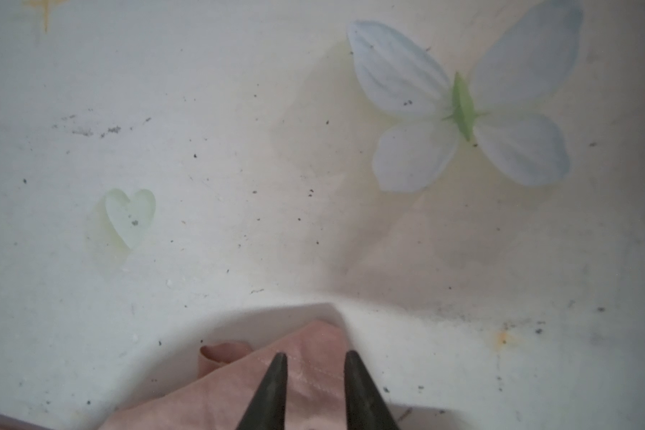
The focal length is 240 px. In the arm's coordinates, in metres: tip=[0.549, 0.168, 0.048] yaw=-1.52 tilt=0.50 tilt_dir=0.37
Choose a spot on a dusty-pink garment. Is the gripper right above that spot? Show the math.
Dusty-pink garment: at (206, 405)
Going straight down, the gripper lands at: (323, 329)
Error right in the picture ≈ -0.064 m
Error up in the picture ≈ -0.042 m
Picture right, in the arm's axes = (cos(yaw), sin(yaw)) = (cos(-1.52), sin(-1.52)) = (0.051, -0.999)
Picture up, in the arm's axes = (-sin(yaw), cos(yaw)) = (0.999, 0.051)
Move = error right × picture right + error up × picture up = -0.064 × (0.051, -0.999) + (-0.042) × (0.999, 0.051) = (-0.045, 0.062) m
Goal = tip + move = (0.549, 0.168) + (-0.045, 0.062) = (0.504, 0.230) m
Length of the move = √((-0.045)² + 0.062²) = 0.077 m
Lined up (within 0.02 m)? 0.077 ≥ 0.02, so no
